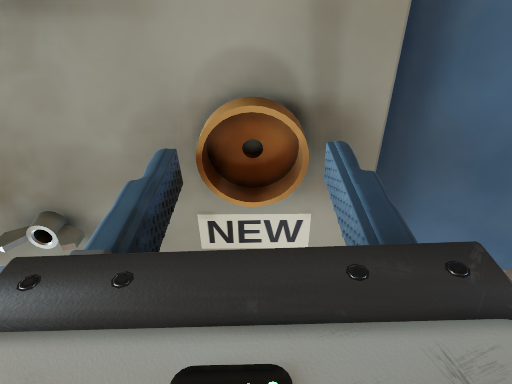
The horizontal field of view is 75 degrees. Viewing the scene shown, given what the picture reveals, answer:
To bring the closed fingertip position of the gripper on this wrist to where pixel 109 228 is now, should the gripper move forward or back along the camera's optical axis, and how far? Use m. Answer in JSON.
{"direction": "back", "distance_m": 0.055}

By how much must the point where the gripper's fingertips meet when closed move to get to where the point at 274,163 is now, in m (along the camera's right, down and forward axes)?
(0.012, -0.001, 0.019)

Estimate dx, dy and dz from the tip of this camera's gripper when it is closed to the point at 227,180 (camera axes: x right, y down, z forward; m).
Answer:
(-0.014, 0.008, 0.025)

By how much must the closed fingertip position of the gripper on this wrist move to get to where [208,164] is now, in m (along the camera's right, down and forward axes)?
(-0.023, 0.000, 0.014)

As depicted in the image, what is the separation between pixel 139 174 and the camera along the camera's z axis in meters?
0.191

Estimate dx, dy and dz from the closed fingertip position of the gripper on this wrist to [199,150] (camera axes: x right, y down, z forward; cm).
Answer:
(-2.6, -0.6, -0.1)

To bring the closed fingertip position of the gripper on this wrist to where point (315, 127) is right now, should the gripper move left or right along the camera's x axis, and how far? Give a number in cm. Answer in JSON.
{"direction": "right", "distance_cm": 3.3}

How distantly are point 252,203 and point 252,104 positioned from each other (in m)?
0.054

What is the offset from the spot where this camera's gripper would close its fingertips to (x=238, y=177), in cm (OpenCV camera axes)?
(-0.8, 0.6, 2.4)

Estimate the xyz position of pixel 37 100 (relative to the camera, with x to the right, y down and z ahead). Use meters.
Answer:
(-0.110, -0.046, 0.168)

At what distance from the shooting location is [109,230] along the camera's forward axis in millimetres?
107

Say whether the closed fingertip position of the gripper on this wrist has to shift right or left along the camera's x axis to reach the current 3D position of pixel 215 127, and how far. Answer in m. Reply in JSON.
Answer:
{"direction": "left", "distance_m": 0.019}

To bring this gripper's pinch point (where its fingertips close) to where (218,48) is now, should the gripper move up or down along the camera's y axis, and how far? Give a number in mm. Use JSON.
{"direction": "up", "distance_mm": 52}

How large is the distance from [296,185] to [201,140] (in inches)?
2.10

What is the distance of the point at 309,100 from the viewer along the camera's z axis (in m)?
0.167

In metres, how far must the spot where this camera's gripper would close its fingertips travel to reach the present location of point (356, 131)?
0.059

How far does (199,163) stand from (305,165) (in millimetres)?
53

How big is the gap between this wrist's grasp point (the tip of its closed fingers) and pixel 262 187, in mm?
29

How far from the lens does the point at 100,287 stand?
0.071m

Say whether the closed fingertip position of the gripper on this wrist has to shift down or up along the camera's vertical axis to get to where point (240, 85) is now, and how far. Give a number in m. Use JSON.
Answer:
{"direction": "up", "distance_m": 0.038}
